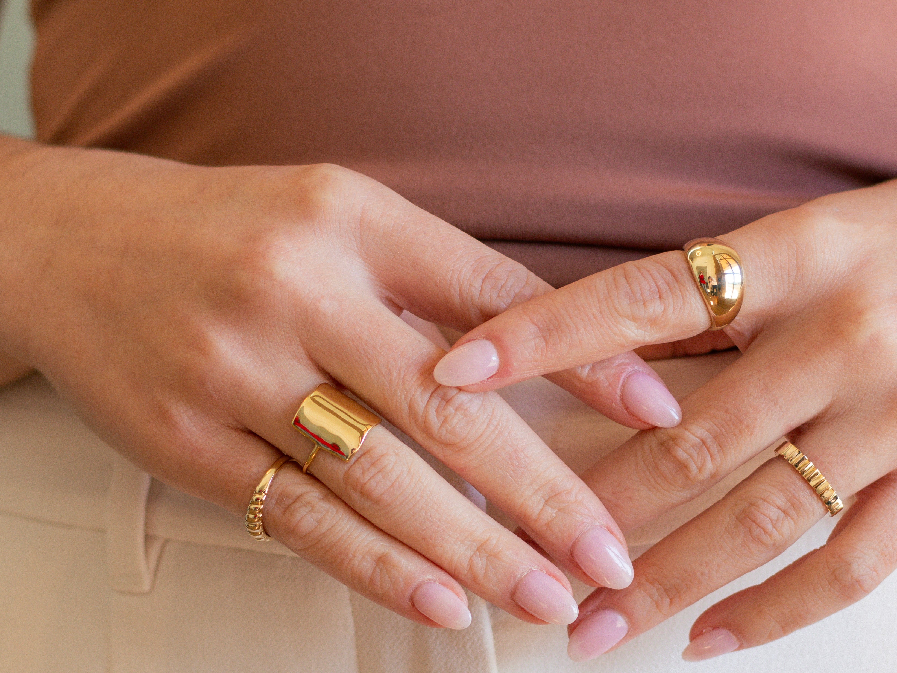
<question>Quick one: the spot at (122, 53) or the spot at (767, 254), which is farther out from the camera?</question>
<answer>spot at (122, 53)</answer>
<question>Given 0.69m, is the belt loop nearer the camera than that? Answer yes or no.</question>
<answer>yes</answer>
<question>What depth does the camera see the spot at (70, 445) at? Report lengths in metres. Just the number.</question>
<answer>0.519</answer>
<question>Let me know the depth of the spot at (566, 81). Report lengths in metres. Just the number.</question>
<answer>0.476</answer>
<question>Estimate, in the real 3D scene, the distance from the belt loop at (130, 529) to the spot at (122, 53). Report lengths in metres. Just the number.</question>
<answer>0.170</answer>
